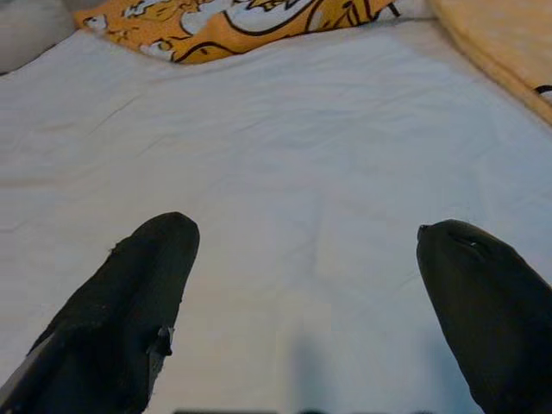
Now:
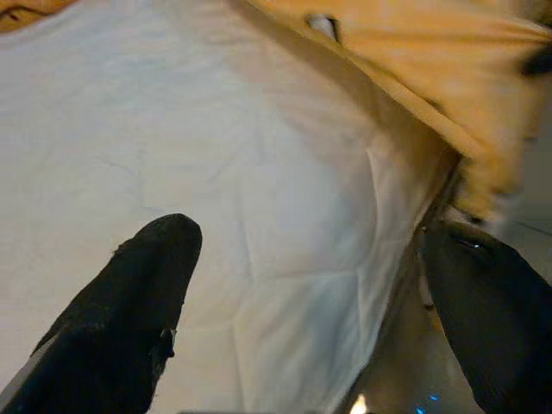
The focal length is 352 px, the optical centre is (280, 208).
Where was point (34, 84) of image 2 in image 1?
[211, 114]
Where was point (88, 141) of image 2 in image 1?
[260, 182]
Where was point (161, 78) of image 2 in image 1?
[354, 132]
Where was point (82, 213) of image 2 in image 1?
[242, 263]
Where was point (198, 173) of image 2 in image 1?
[399, 255]
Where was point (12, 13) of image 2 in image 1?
[204, 48]
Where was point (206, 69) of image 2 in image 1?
[412, 132]
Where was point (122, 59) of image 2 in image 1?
[309, 106]
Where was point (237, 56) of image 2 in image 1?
[455, 125]
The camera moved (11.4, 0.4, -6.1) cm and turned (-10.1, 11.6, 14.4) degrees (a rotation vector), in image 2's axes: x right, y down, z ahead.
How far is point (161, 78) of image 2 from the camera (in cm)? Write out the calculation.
Same point in image 1: (354, 132)
Lens distortion: small
With the camera's turn undone = (354, 132) rotated by (10.1, -11.6, -14.4) degrees = (254, 58)
Disparity in x = 254 - 161 = 93 px
Pixels from centre = 254 - 280 = -26 px
Depth = (focal length * move right - pixels from centre * move ahead) / disparity = (352 * 11.4 - (-26) * (-6.1)) / 93 = (4012.8 - 158.6) / 93 = 3854.2 / 93 = 41.4 cm
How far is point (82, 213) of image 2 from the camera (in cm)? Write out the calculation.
Same point in image 1: (242, 263)
Lens distortion: small
With the camera's turn undone = (242, 263) rotated by (10.1, -11.6, -14.4) degrees = (177, 219)
Disparity in x = 177 - 82 = 95 px
Pixels from centre = 177 - 280 = -103 px
Depth = (focal length * move right - pixels from centre * move ahead) / disparity = (352 * 11.4 - (-103) * (-6.1)) / 95 = (4012.8 - 628.3) / 95 = 3384.5 / 95 = 35.6 cm
